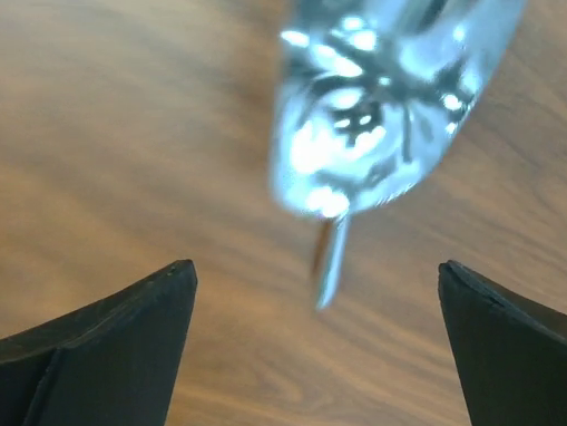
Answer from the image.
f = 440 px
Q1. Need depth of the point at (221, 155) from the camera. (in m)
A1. 0.195 meters

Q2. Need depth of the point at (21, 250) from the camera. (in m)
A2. 0.238 meters

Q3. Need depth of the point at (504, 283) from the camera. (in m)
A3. 0.216 meters

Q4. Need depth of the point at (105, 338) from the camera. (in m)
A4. 0.090 meters

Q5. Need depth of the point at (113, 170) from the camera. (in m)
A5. 0.205 meters

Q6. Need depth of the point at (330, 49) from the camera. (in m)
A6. 0.159 meters

